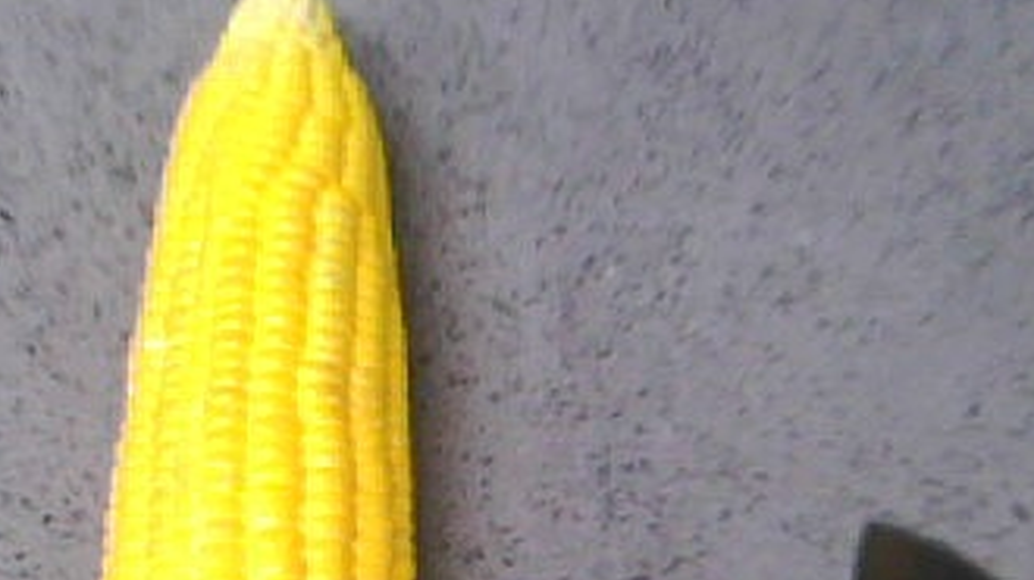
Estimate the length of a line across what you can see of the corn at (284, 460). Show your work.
Actual span ≈ 4.8 cm
Edges: (119, 449), (410, 470)
Span in pixels = √((410 - 119)² + (470 - 449)²) = 292 px
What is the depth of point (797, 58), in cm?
33.5
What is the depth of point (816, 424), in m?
0.290
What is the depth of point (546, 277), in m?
0.310
